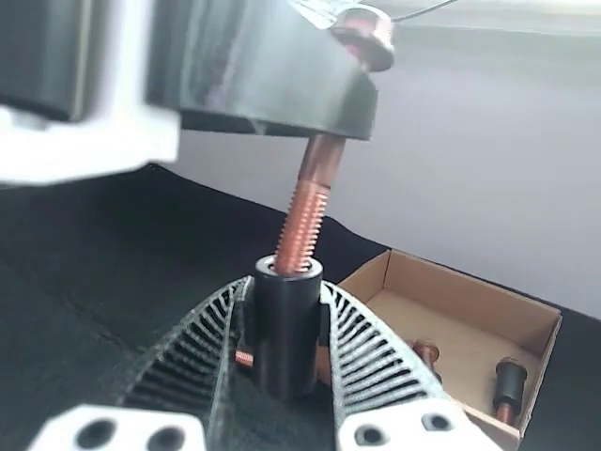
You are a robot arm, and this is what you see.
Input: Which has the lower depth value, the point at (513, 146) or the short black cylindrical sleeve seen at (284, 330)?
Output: the short black cylindrical sleeve seen at (284, 330)
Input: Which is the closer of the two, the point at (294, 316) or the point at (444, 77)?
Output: the point at (294, 316)
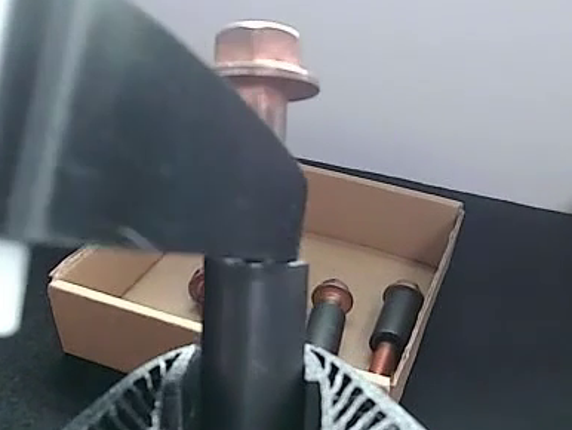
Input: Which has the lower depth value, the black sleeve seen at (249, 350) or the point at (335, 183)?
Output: the black sleeve seen at (249, 350)
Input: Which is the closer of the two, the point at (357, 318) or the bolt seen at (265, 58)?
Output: the bolt seen at (265, 58)
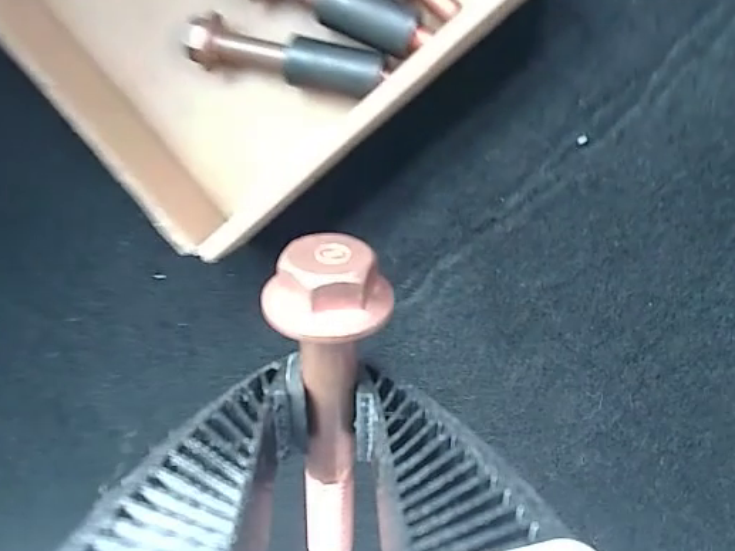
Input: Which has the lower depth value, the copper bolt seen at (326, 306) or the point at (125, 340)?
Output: the copper bolt seen at (326, 306)
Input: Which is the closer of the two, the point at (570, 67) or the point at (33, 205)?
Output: the point at (570, 67)
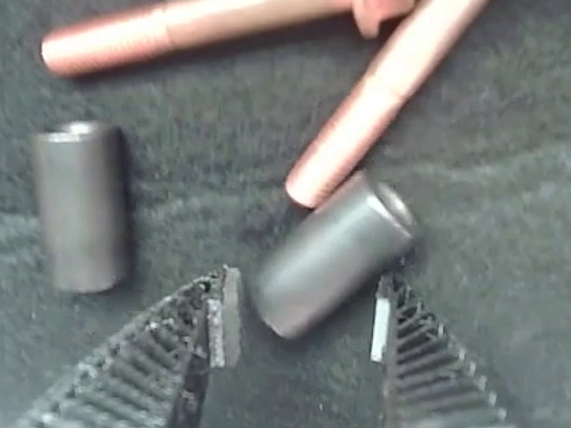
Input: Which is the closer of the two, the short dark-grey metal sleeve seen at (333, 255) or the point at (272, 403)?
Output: the short dark-grey metal sleeve seen at (333, 255)
